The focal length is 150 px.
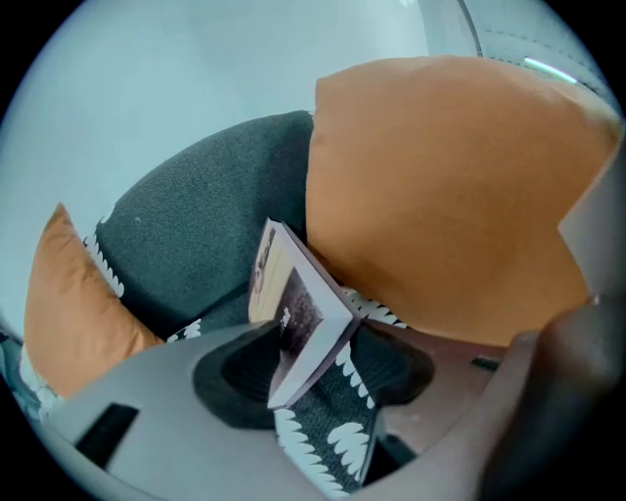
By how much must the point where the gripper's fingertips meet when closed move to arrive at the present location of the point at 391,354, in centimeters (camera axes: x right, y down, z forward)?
(2.7, -0.5, -5.6)

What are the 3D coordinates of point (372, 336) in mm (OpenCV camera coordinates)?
(30, 46, 68)

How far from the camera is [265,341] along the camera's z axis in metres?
0.07

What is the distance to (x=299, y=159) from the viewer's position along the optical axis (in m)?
0.27

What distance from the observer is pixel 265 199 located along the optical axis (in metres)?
0.26

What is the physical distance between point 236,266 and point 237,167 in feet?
0.61

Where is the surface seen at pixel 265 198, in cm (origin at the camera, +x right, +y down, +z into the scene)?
(-9.4, -9.7, 26.3)

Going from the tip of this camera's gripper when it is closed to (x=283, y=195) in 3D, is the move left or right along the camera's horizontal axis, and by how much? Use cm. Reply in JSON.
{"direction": "left", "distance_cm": 7.2}

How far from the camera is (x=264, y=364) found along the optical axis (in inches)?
2.81

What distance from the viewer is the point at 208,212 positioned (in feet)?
0.72

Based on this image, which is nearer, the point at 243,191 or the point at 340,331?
the point at 340,331

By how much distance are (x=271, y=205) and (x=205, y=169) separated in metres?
0.14

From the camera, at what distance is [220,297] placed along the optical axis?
10.68 inches

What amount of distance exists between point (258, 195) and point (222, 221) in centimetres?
8.1

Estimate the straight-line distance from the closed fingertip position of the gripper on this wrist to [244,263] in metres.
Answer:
0.23

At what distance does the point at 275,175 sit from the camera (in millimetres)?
259

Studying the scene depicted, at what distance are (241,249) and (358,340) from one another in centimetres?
26.0

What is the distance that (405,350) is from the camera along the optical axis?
0.05 m

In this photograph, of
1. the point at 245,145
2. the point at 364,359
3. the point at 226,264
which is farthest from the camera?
the point at 226,264

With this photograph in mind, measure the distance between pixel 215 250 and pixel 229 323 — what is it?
138 mm

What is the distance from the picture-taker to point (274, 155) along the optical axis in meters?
0.25

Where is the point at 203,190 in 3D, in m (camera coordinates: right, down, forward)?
(-0.189, -0.100, 0.206)

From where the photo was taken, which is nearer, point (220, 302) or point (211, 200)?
point (211, 200)

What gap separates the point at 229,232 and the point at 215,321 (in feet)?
0.58

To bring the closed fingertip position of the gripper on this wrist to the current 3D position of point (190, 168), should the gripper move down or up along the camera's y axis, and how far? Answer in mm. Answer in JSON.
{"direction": "up", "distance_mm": 190}

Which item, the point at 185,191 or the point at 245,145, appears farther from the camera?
the point at 245,145

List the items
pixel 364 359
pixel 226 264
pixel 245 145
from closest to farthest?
pixel 364 359 < pixel 245 145 < pixel 226 264
